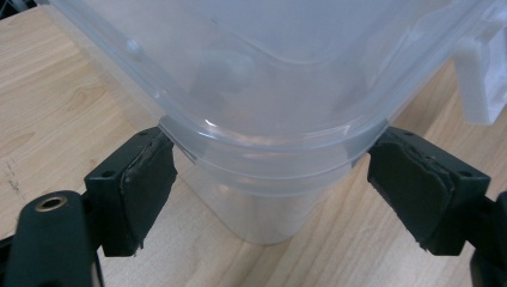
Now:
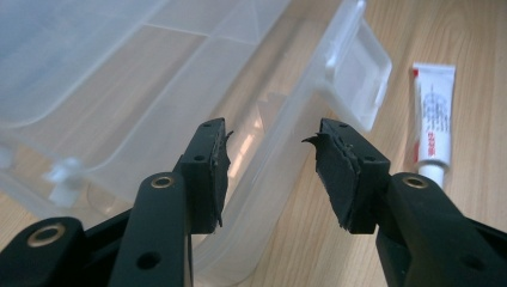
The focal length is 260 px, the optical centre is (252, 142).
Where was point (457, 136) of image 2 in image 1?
out of view
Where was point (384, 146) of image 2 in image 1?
[485, 162]
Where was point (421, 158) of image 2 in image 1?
out of view
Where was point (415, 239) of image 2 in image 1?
on the gripper
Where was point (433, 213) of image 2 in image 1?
on the gripper
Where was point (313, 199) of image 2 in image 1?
hidden
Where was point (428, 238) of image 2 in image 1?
on the gripper
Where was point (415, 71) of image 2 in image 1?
out of view
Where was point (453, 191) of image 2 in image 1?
out of view
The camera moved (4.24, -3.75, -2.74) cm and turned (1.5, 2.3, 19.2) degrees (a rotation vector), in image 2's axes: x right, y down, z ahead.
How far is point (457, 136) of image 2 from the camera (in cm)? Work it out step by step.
Same point in image 1: out of view, so can't triangulate
Estimated depth ≈ 20.6 cm
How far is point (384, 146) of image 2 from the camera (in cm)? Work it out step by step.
Same point in image 1: (485, 162)
Lens distortion: small
Corrected for the turn = (485, 162) rotated by (-1.5, -2.3, -19.2) degrees = (462, 95)
Shift in x = 462 - 384 = 78 px
Pixels from centre = 462 - 252 = 210 px
Depth = (focal length × move right - pixels from centre × move ahead) / shift = (260 × 4.24 - 210 × (-2.74)) / 78 = (1102.4 - (-575.4)) / 78 = 1677.8 / 78 = 21.5 cm
